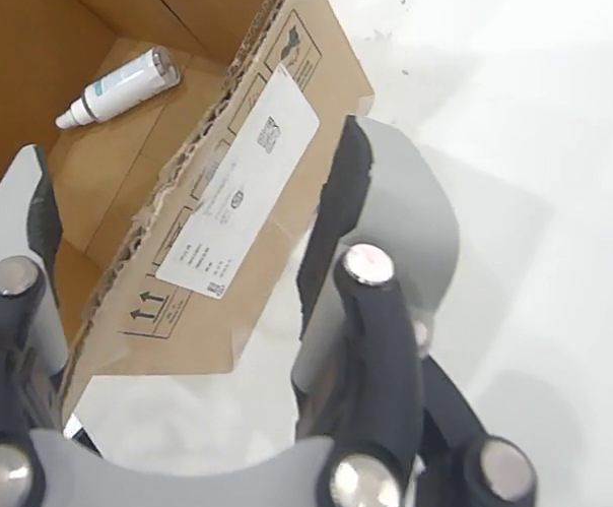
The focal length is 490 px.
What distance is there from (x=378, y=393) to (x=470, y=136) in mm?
325

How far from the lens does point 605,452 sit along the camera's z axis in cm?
31.9

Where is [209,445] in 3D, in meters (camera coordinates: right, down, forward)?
(-0.072, 0.136, 0.364)

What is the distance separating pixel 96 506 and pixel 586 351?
0.329 meters

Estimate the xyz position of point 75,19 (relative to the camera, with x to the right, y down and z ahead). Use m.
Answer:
(-0.225, -0.224, 0.412)

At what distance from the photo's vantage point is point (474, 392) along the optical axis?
0.338m

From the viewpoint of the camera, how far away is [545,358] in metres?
0.335

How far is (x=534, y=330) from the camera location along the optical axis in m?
0.338

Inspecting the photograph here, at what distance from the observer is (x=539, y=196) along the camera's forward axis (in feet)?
1.148

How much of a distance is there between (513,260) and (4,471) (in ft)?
1.095

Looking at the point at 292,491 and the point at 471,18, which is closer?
the point at 292,491

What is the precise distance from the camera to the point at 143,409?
1.254ft

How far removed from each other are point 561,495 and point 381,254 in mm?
291

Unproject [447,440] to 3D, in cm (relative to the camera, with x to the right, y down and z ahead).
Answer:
(2.2, 3.0, 9.1)

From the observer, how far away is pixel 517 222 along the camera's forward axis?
0.350 metres

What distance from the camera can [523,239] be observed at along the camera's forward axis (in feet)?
1.143

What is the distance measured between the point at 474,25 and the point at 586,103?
96mm

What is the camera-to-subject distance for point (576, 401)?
12.87 inches

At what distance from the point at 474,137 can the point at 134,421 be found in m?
0.328
